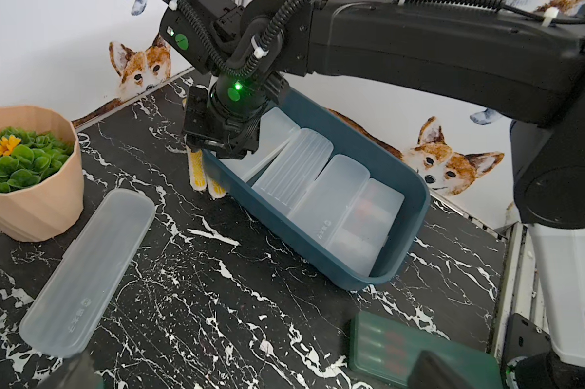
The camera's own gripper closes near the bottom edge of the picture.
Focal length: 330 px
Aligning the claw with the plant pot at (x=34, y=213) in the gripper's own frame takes 26 cm left and 11 cm down.
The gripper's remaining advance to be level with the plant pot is 26 cm.
